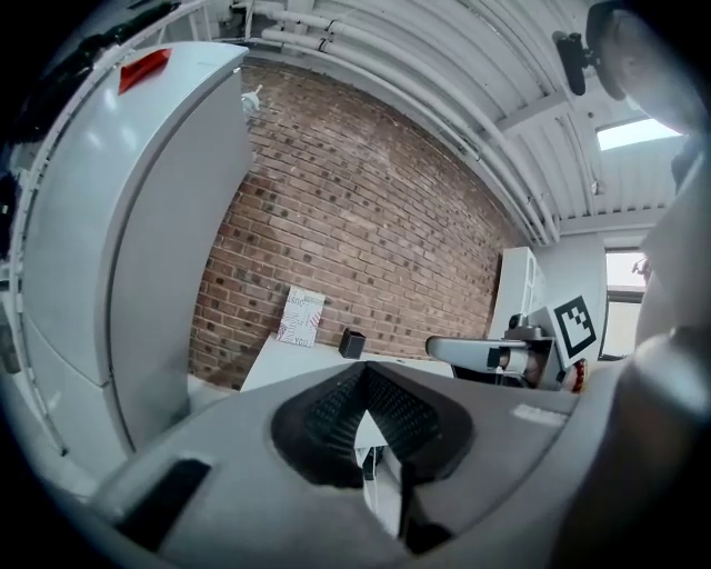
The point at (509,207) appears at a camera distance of 1555 mm.
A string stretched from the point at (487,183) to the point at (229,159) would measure 2177 mm.
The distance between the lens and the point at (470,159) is 1238 mm.
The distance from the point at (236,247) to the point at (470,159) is 2020 mm.
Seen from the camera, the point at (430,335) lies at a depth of 1144 mm.
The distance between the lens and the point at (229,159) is 437 mm.
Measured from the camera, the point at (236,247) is 692 mm away.
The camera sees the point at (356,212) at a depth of 907 mm.
